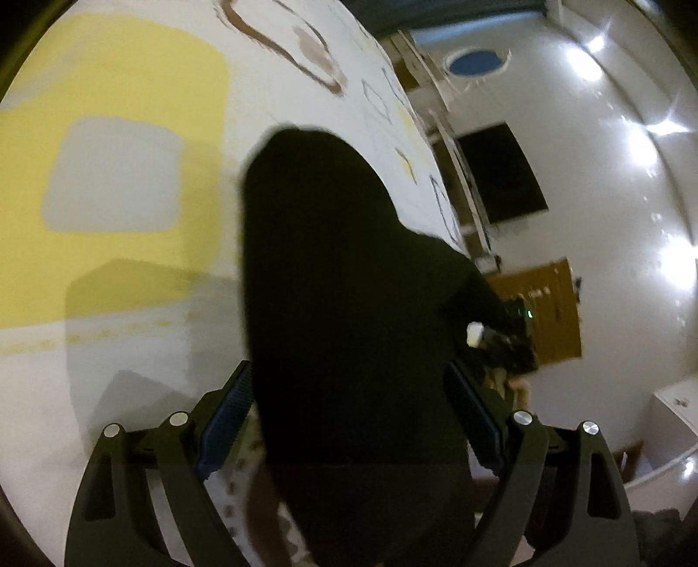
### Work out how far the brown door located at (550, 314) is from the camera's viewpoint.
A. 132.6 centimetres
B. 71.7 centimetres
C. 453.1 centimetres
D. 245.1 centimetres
A.

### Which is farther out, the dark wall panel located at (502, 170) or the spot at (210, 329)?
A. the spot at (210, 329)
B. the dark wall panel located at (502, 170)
B.

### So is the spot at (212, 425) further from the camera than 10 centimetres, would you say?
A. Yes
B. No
B.

